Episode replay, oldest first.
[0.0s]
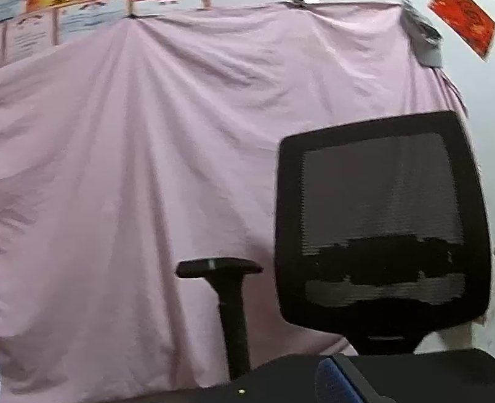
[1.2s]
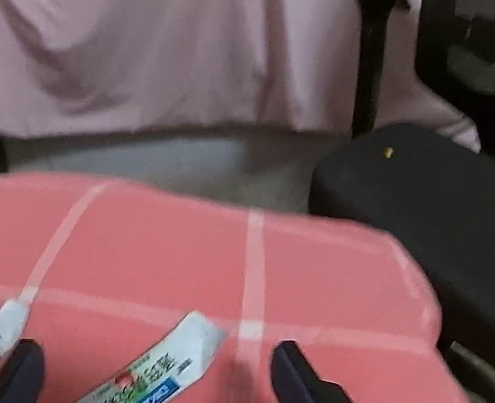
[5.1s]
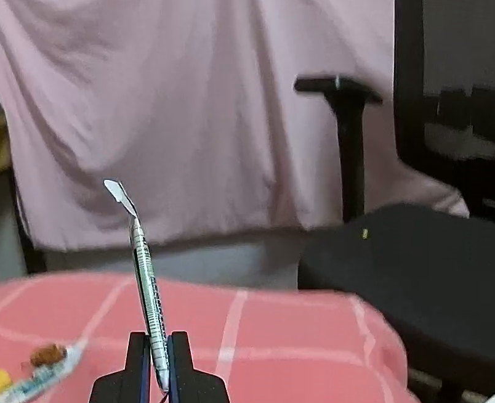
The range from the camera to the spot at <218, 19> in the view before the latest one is 79 cm.
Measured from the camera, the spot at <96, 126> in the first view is 106 cm away.
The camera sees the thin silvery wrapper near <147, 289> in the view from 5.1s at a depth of 11 cm.
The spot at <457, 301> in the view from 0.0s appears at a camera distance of 67 cm.
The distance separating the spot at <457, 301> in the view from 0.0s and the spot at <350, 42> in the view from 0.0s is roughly 93 cm.
